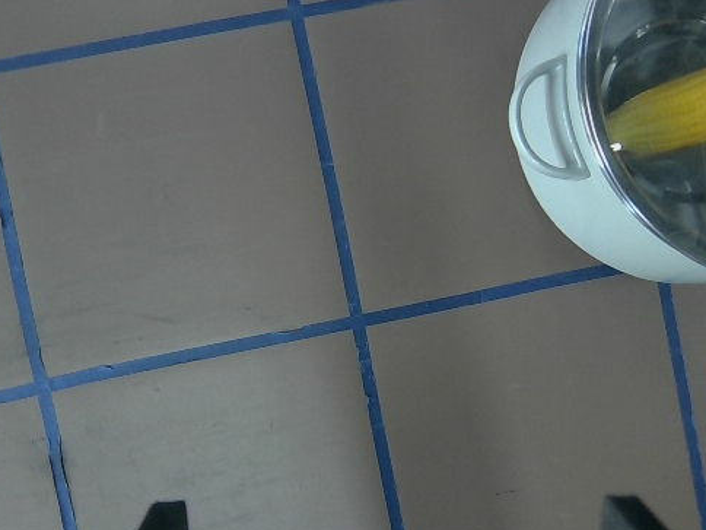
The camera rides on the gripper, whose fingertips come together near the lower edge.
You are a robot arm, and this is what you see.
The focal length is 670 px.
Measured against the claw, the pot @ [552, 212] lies right.
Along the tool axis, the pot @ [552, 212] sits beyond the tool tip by 33 centimeters.
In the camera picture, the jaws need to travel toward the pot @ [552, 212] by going up.
